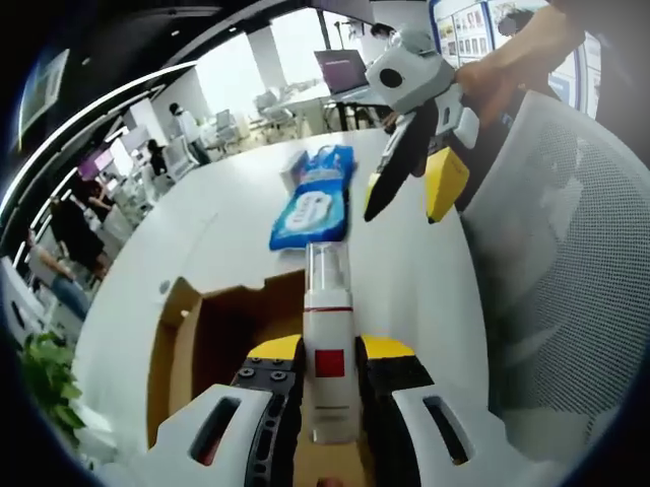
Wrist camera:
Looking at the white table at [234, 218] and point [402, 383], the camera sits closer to point [402, 383].
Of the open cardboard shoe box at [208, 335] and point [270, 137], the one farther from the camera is point [270, 137].
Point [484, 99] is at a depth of 144 mm.
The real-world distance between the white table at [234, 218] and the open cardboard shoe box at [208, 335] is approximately 338 mm.
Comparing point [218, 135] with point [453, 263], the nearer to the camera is point [453, 263].
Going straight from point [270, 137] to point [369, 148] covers 3536 mm.
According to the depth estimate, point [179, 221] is 566 mm from the camera.
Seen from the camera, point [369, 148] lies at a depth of 578 mm.
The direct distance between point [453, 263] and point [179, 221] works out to 736 mm.
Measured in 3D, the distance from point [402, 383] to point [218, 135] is 4423 mm.
